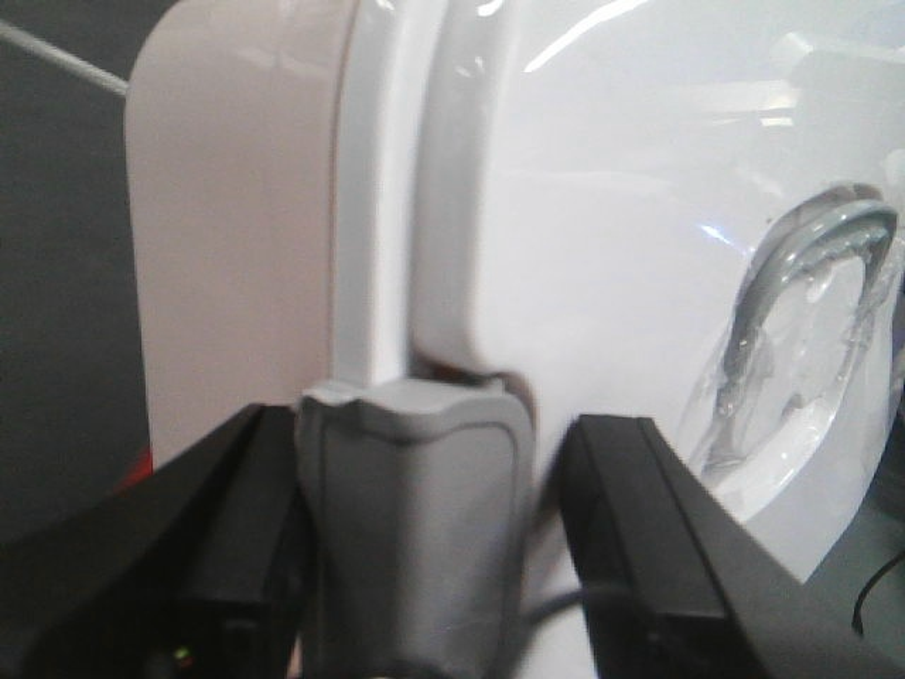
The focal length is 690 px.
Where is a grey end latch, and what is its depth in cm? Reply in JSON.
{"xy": [416, 466], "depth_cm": 8.7}
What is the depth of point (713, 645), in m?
0.068
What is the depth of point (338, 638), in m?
0.101
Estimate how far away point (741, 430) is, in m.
0.200
